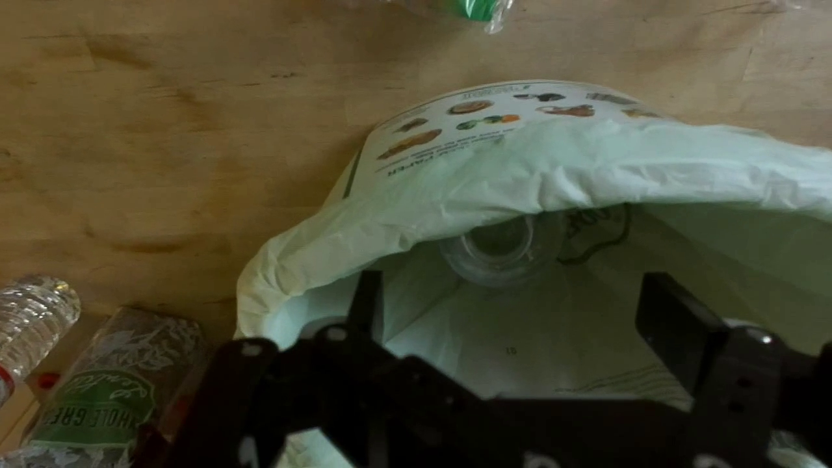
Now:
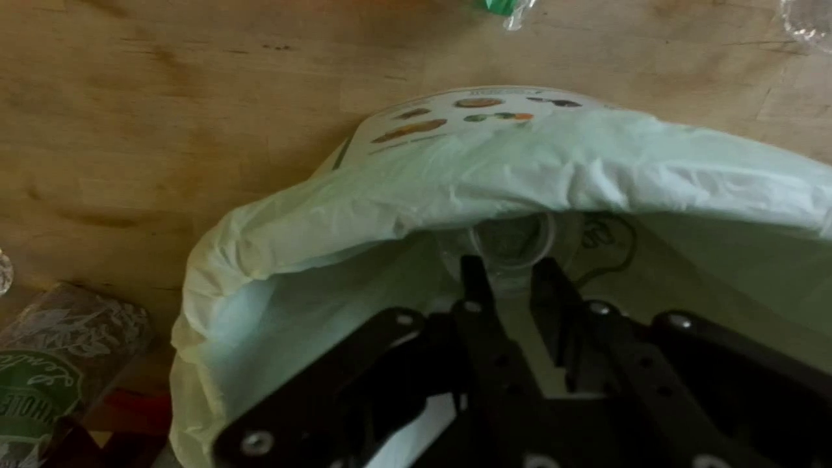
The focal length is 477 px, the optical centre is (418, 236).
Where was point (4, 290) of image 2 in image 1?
[75, 319]
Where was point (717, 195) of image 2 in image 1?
[666, 184]
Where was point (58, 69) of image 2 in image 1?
[96, 121]
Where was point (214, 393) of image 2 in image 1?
hidden
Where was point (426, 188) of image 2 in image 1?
[421, 207]
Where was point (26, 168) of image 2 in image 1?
[80, 211]
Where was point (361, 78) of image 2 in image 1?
[363, 93]
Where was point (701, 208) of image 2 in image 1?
[653, 197]
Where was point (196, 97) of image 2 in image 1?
[218, 130]
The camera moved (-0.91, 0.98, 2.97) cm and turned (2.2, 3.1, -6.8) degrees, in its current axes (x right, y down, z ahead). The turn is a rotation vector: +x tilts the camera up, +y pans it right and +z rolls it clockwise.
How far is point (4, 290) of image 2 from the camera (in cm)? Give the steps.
Same point in image 1: (75, 319)
Lens distortion: small
With the camera's turn undone = (75, 319) rotated by (-2.2, -3.1, 6.8) degrees = (23, 297)
Disparity in x = 23 - 4 = 19 px
Pixels from centre = 23 - 418 = -395 px
Depth = (focal length * move right - pixels from centre * move ahead) / disparity = (477 * (-0.91) - (-395) * 2.97) / 19 = (-434.07 - (-1173.15)) / 19 = 739.08 / 19 = 38.9 cm
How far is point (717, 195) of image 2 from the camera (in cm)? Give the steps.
Same point in image 1: (666, 184)
Lens distortion: small
With the camera's turn undone = (666, 184) rotated by (-2.2, -3.1, 6.8) degrees = (637, 231)
Disparity in x = 637 - 717 = -80 px
Pixels from centre = 637 - 418 = 219 px
Depth = (focal length * move right - pixels from centre * move ahead) / disparity = (477 * (-0.91) - 219 * 2.97) / (-80) = (-434.07 - 650.43) / (-80) = -1084.5 / (-80) = 13.6 cm
